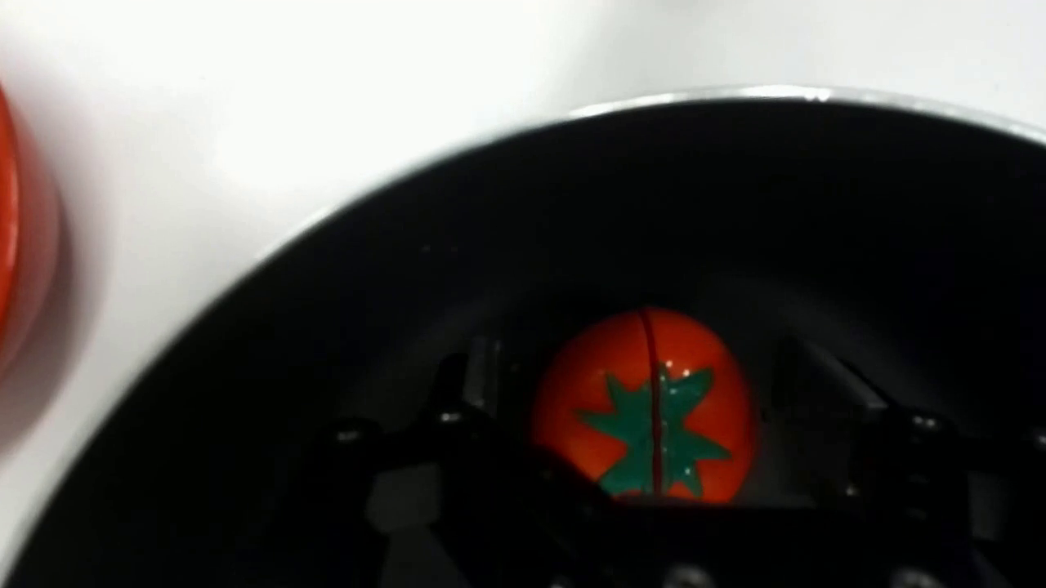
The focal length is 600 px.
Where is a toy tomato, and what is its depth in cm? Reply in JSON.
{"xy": [644, 405], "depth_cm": 13.7}
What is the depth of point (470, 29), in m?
0.196
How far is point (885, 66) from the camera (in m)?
0.194
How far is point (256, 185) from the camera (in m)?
0.196
